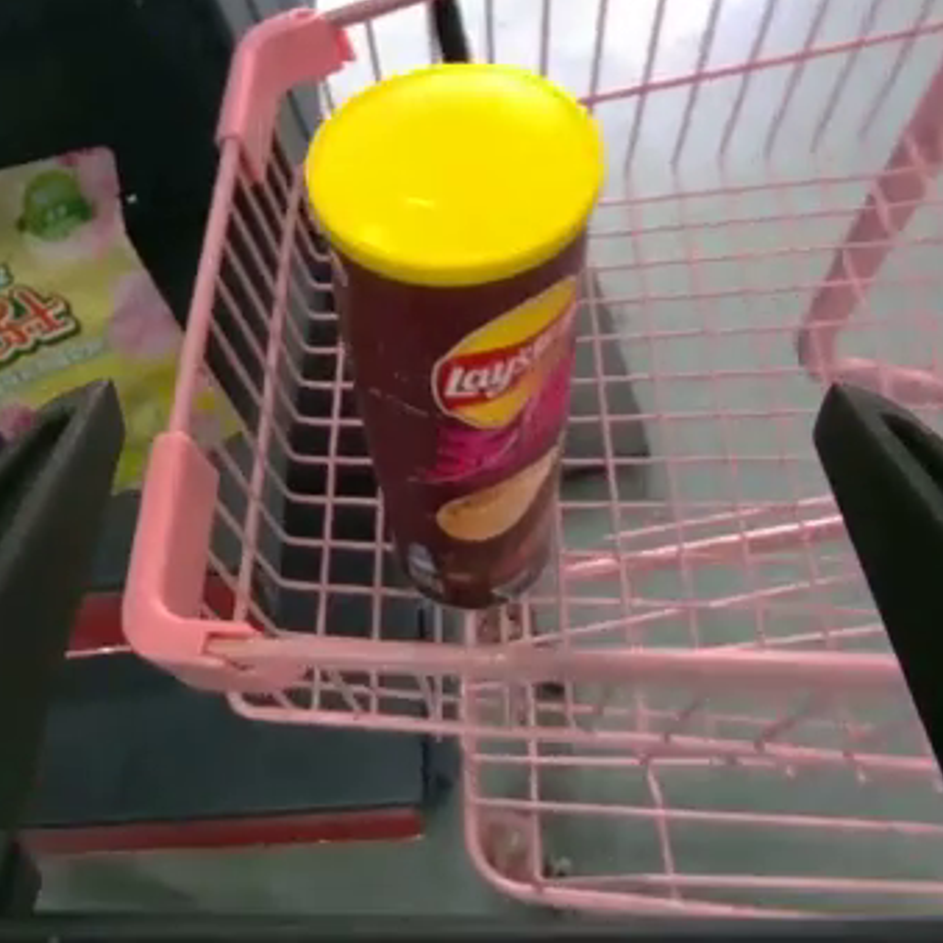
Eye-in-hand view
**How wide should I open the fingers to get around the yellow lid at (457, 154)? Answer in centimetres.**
6.8 cm

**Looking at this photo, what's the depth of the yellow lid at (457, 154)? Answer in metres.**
0.212 m

